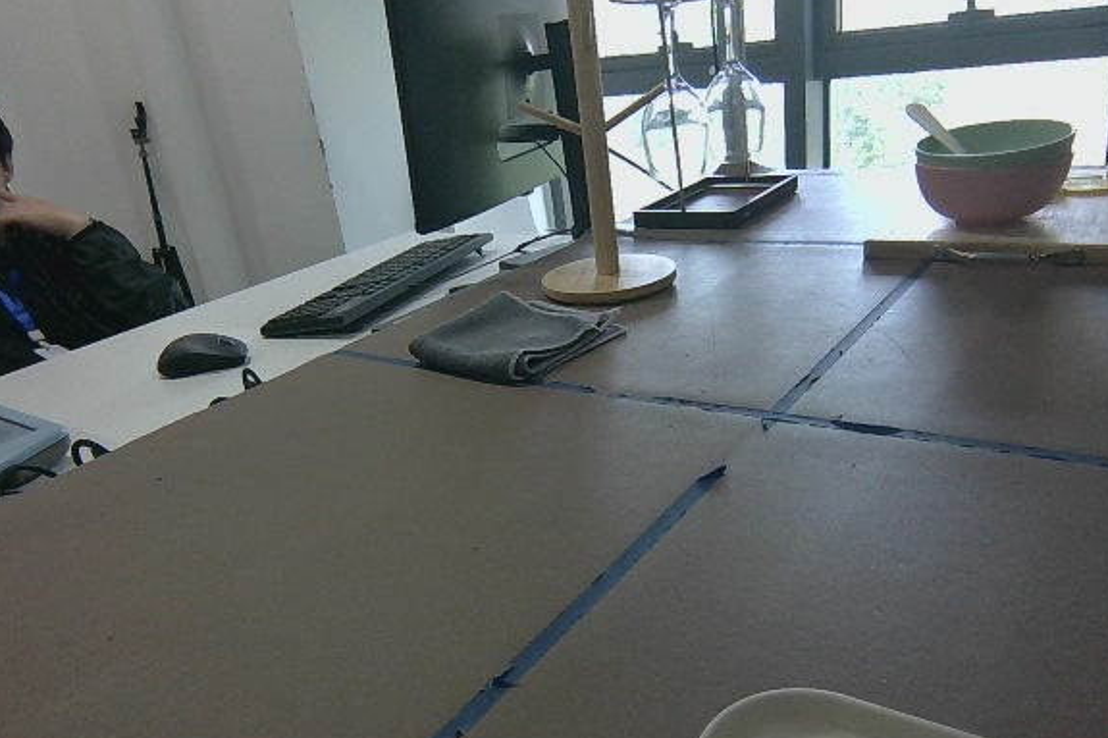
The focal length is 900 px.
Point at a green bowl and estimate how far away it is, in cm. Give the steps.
Pixel: (1043, 135)
Edge pixels: (916, 156), (1074, 134)
Size in the image = √((1074 - 916)² + (156 - 134)²) = 160 px
True size ≈ 13.3 cm
Depth = focal length × true size / size in the image = 900 × 13.3 / 160 = 74.8 cm
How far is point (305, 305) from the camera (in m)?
1.207
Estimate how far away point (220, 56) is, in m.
2.163
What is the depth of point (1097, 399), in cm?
50.0
